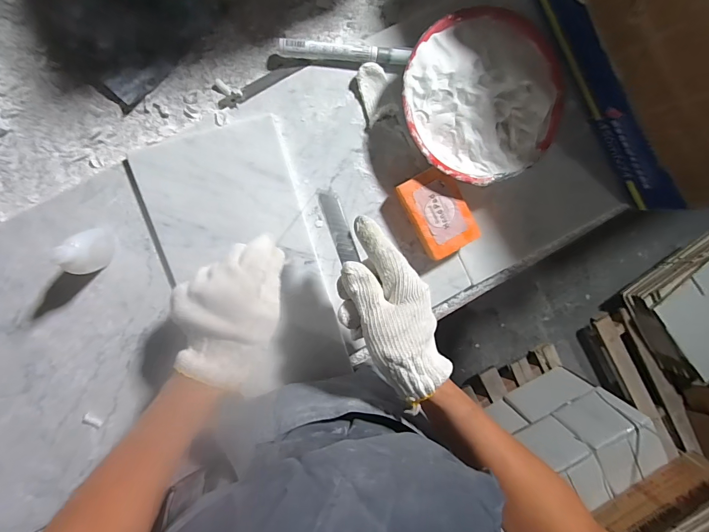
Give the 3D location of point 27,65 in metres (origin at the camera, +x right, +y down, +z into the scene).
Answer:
(-0.326, -0.199, 0.370)

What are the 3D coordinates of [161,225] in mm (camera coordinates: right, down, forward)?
(-200, -43, 386)

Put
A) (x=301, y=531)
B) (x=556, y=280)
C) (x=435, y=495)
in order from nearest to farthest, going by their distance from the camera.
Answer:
(x=301, y=531)
(x=435, y=495)
(x=556, y=280)

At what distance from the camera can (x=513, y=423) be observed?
1.12 meters

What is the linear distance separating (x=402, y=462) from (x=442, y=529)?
1.97 inches

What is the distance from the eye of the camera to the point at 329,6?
1.328ft

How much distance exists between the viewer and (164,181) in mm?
383

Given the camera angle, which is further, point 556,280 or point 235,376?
point 556,280

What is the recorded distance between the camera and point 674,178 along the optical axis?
386 mm

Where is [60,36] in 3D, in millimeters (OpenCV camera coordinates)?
(-287, -225, 364)

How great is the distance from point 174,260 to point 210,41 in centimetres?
23.2

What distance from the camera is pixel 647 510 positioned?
0.85m

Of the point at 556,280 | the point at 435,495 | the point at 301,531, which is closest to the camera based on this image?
the point at 301,531

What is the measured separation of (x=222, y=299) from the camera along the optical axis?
30.5 centimetres

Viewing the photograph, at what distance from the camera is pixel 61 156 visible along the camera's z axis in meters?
0.39

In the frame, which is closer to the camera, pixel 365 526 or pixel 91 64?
pixel 365 526

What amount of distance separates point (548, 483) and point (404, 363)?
159 mm

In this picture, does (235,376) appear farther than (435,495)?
Yes

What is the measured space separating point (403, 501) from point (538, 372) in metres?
1.27

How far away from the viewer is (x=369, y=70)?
0.39 m

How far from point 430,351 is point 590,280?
1.36m

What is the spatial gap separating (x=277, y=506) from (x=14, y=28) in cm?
49.4

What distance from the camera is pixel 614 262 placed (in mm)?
1425
